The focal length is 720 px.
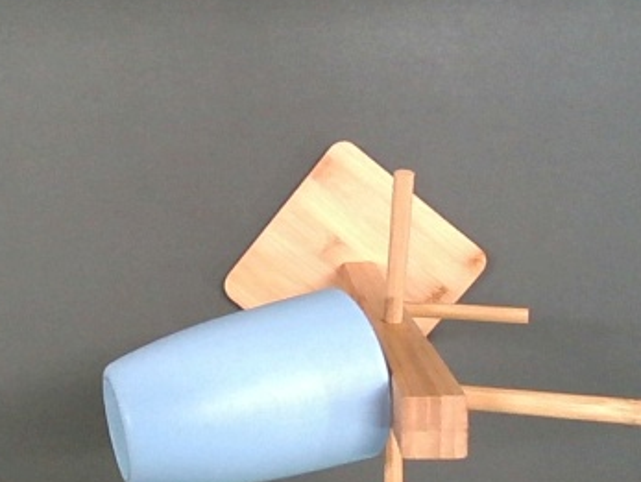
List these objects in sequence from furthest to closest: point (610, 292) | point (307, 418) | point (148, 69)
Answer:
1. point (610, 292)
2. point (148, 69)
3. point (307, 418)

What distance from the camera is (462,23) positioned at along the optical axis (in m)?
0.594

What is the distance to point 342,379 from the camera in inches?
11.18

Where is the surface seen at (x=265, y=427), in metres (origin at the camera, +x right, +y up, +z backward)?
(-0.022, -0.072, -0.272)

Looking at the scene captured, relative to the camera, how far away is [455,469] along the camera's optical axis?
2.062ft

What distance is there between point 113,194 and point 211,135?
9.6cm

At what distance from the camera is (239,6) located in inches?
22.95

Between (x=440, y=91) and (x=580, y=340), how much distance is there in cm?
24.1

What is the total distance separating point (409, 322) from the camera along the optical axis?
1.235 feet

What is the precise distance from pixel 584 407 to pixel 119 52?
456mm

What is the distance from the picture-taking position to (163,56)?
0.583m

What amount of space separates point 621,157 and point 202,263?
355mm

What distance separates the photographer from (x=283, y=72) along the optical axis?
59.0cm

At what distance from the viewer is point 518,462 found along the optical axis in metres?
0.631

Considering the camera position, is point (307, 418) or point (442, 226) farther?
point (442, 226)

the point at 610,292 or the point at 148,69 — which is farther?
the point at 610,292

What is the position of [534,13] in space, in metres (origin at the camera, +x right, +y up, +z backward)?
(0.169, 0.181, -0.597)

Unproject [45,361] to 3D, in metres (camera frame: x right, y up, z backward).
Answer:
(-0.241, -0.105, -0.601)

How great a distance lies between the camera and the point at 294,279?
0.592 m

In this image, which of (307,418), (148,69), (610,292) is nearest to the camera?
(307,418)

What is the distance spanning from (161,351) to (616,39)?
483 millimetres

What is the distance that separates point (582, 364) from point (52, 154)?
48.2 cm
